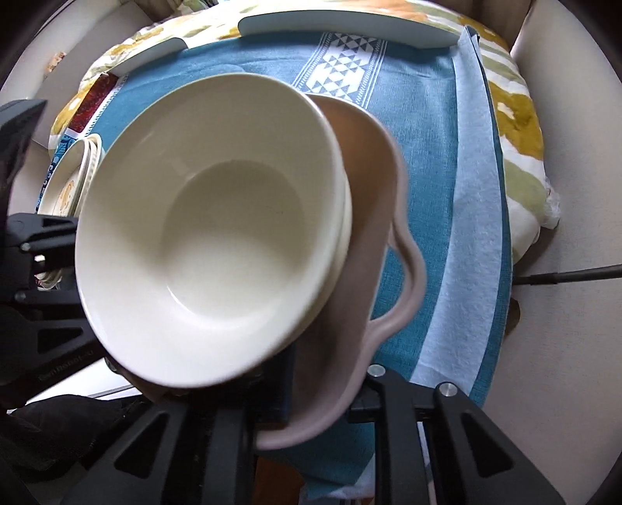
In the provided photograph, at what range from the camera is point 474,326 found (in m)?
0.093

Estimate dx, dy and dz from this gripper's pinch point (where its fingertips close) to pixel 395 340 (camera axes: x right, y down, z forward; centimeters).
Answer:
(4.5, 0.5, -0.8)

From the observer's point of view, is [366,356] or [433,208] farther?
[433,208]

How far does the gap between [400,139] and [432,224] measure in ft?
0.210

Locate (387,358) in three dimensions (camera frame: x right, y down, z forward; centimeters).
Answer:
(4.1, 5.2, 12.0)

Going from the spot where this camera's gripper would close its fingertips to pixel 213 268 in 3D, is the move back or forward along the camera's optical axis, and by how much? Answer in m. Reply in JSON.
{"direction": "back", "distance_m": 0.034}

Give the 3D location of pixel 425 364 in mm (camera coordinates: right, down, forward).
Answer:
(62, 56, 114)

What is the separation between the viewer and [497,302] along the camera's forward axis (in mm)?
84

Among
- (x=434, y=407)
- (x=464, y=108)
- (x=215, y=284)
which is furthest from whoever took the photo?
(x=464, y=108)

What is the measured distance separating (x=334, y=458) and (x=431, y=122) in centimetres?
24.0

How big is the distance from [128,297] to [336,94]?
19.3 cm

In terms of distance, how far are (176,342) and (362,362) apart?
63mm

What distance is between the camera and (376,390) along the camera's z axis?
72 mm

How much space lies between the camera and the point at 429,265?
0.124m

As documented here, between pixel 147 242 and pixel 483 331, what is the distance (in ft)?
0.528

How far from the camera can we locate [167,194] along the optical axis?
95mm

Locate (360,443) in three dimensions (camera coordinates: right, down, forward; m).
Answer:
(0.029, 0.109, 0.114)

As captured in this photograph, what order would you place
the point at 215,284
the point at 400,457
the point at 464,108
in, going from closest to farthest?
the point at 400,457 → the point at 215,284 → the point at 464,108

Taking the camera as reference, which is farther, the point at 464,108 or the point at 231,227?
the point at 464,108

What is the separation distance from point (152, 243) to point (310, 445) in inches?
5.65

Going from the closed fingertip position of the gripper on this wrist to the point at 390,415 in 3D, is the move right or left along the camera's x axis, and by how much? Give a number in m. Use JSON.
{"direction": "right", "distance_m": 0.021}

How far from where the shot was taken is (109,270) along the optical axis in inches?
2.76

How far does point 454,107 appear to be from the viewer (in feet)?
0.430

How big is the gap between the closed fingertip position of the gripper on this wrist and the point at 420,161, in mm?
125

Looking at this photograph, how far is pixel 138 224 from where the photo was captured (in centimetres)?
8.7

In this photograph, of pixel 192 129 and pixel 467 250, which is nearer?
pixel 192 129

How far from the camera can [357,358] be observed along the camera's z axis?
69 mm
